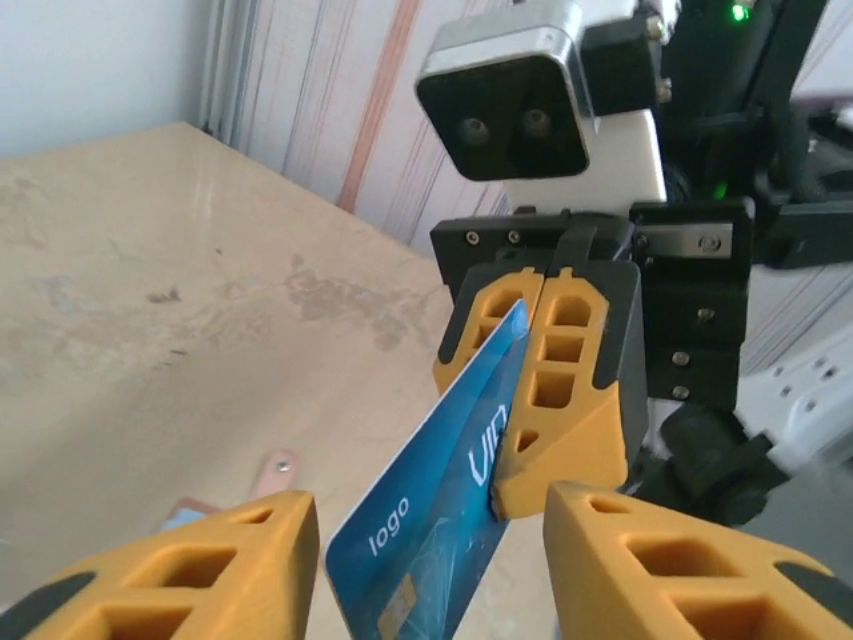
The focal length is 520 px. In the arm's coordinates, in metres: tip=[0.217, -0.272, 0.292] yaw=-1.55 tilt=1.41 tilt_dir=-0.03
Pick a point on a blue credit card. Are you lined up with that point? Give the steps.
Blue credit card: pixel (409, 554)
Where the gripper would land if it went straight down: (413, 526)
Gap right in the image ≈ 0.001 m
Gap up in the image ≈ -0.002 m
Image right, in the arm's axes = (cos(yaw), sin(yaw)) = (cos(-1.55), sin(-1.55)) = (0.021, -1.000)
Image up, in the arm's axes = (-sin(yaw), cos(yaw)) = (1.000, 0.021)
Move = gap right * image right + gap up * image up = 0.001 * (0.021, -1.000) + (-0.002) * (1.000, 0.021) = (-0.002, -0.001) m
Goal = tip + move = (0.217, -0.272) + (-0.002, -0.001) = (0.215, -0.273) m
Distance to move = sqrt((-0.002)^2 + (-0.001)^2) = 0.002 m
Lined up (within 0.02 m)? 0.002 < 0.02, so yes
